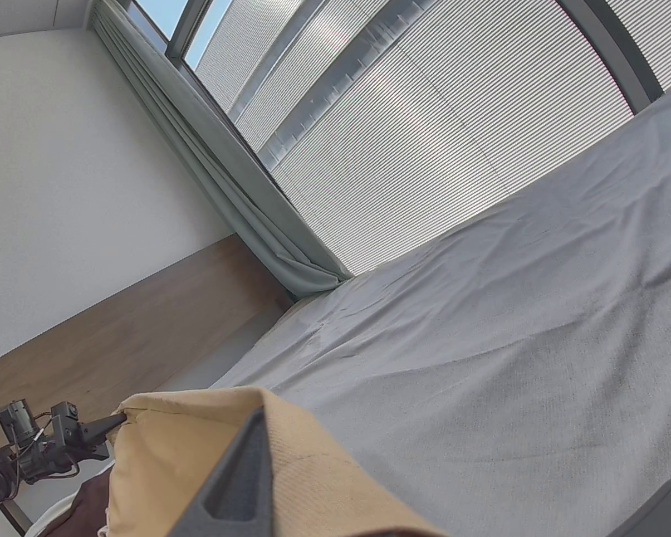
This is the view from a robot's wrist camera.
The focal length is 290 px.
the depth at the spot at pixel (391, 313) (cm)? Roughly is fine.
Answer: ~63 cm
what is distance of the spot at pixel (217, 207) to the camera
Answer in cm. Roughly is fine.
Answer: ~131 cm
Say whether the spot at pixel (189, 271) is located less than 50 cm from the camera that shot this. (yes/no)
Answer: no
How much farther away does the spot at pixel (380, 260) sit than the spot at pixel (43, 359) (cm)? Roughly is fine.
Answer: ~62 cm
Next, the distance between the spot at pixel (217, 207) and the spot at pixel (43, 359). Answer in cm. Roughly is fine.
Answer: ~99 cm
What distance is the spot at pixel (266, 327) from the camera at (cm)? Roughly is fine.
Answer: ~129 cm
